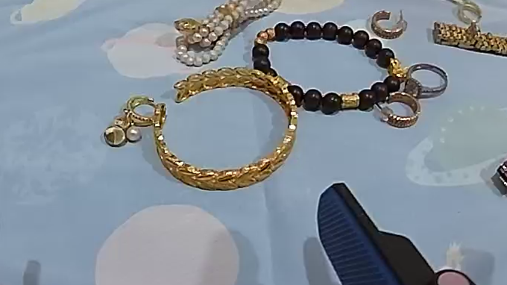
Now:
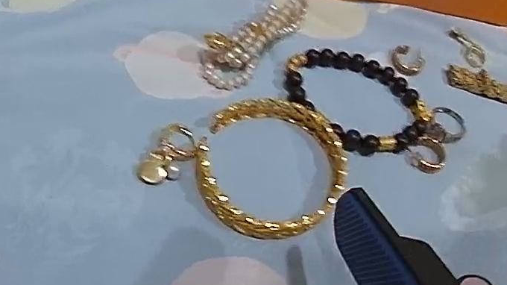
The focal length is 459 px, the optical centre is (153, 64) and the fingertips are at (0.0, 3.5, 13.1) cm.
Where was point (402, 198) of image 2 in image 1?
[367, 155]
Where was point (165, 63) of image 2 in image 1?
[143, 50]
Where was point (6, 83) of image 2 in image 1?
[10, 77]
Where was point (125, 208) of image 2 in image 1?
[88, 166]
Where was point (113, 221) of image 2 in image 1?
[76, 176]
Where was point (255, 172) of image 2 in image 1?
[214, 133]
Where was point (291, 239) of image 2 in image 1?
[238, 190]
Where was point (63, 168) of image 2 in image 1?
[44, 137]
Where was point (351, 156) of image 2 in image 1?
[311, 114]
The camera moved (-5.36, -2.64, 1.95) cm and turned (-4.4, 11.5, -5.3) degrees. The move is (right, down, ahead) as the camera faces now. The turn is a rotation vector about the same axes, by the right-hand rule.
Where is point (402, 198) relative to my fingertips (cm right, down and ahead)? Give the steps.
Match in image 1: (367, 155)
Lens distortion: too large to triangulate
Depth ≈ 15.6 cm
Right of the camera ≈ 9.8 cm
Down from the camera ≈ 5.3 cm
From the fingertips = (right, down, depth) − fingertips = (9.8, 5.3, 15.6) − (0.0, 3.5, 13.1) = (9.8, 1.8, 2.5) cm
If I closed now, would that point be between the fingertips? no
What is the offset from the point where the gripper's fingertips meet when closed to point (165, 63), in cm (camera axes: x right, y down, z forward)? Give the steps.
Match in image 1: (143, 50)
Lens distortion: small
With the camera's turn undone = (143, 50) rotated by (4.4, -11.5, 5.3) degrees = (52, 8)
Disparity in x = 52 − 165 = -113 px
Pixels from centre = 52 − 153 = -101 px
Depth = (focal length × move right − pixels from centre × move ahead) ÷ disparity = (459 × (-5.36) − (-101) × 1.95) ÷ (-113) = (-2460.24 − (-196.95)) ÷ (-113) = -2263.29 ÷ (-113) = 20.0 cm
Right of the camera = (x − centre x) × depth ÷ focal length = (165 − 153) × 20.0 ÷ 459 = 0.5 cm
Down from the camera = (y − centre y) × depth ÷ focal length = (63 − 64) × 20.0 ÷ 459 = 0.0 cm
From the fingertips = (right, down, depth) − fingertips = (0.5, 0.0, 20.0) − (0.0, 3.5, 13.1) = (0.5, -3.5, 6.9) cm
If I closed now, would that point be between the fingertips? no
